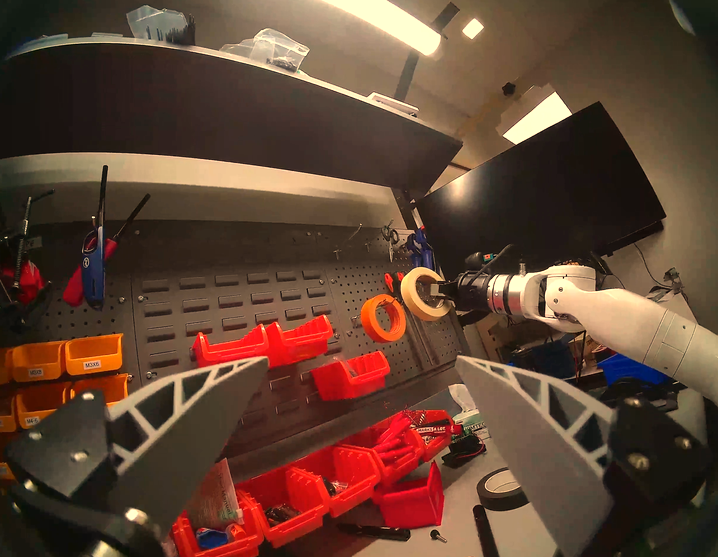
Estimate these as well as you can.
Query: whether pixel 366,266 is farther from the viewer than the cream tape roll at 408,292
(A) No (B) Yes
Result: B
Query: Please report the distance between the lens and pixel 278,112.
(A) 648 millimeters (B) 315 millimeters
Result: A
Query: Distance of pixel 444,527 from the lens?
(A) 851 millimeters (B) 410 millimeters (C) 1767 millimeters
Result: B
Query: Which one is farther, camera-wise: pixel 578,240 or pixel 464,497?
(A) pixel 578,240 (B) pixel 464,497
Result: A
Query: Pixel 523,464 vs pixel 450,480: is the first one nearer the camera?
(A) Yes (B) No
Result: A
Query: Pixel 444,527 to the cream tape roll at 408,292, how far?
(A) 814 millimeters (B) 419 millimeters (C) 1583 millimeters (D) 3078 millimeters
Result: B
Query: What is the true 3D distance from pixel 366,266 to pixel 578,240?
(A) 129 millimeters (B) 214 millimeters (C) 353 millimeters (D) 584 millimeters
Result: D
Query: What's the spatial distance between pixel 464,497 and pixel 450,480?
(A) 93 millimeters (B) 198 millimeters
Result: A
